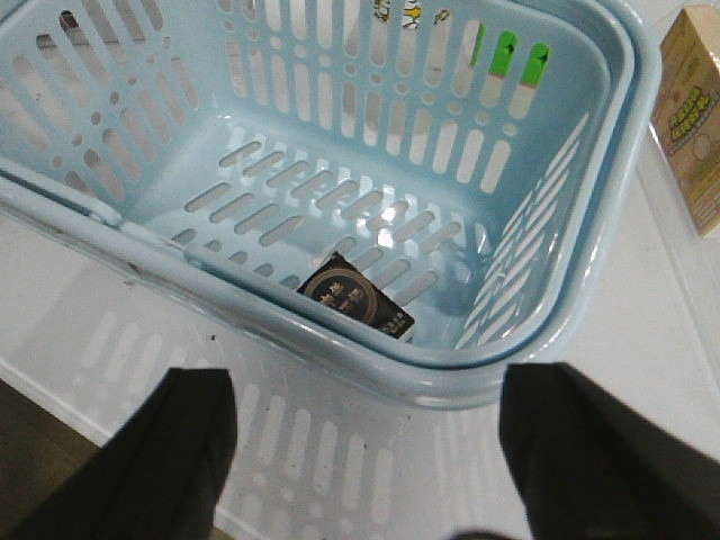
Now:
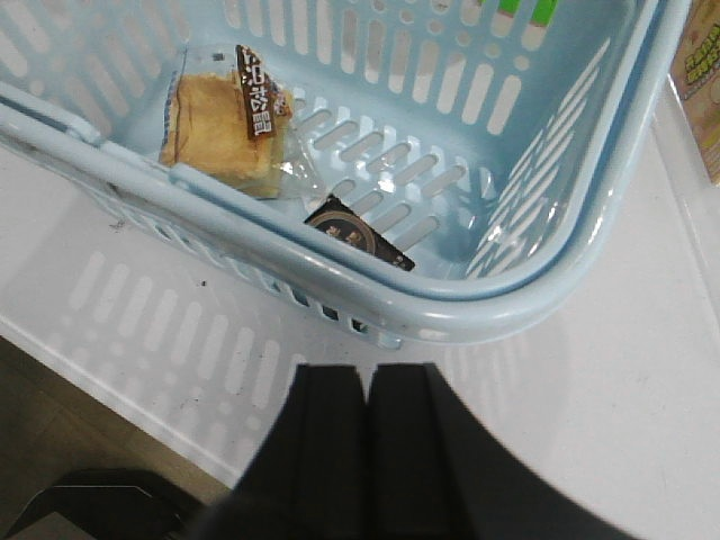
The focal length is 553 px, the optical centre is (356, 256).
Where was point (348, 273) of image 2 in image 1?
[346, 344]
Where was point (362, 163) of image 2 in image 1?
[363, 221]
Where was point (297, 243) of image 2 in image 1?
[299, 315]
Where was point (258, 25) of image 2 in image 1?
[263, 94]
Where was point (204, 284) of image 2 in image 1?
[213, 338]
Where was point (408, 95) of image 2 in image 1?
[405, 157]
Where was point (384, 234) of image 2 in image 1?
[384, 290]
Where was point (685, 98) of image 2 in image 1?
[671, 154]
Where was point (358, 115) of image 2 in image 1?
[358, 175]
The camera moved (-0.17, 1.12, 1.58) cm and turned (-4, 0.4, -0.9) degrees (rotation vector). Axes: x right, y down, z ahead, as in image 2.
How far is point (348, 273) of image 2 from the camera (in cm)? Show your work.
In image 1: (346, 344)
Lens distortion: small
With the camera's turn undone = (346, 344) rotated by (4, -0.4, 0.9) degrees = (341, 305)
Disparity in y = 305 − 273 = 32 px
Pixels from centre = 305 − 256 = 49 px
Depth = (focal length × move down − pixels from centre × move ahead) / disparity = (553 × 1.12 − 49 × 1.58) / 32 = (619.36 − 77.42) / 32 = 541.94 / 32 = 16.9 cm
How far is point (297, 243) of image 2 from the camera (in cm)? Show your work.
In image 1: (299, 315)
Lens distortion: small
With the camera's turn undone = (299, 315) rotated by (4, -0.4, 0.9) degrees = (295, 275)
Disparity in y = 275 − 243 = 32 px
Pixels from centre = 275 − 256 = 19 px
Depth = (focal length × move down − pixels from centre × move ahead) / disparity = (553 × 1.12 − 19 × 1.58) / 32 = (619.36 − 30.02) / 32 = 589.34 / 32 = 18.4 cm
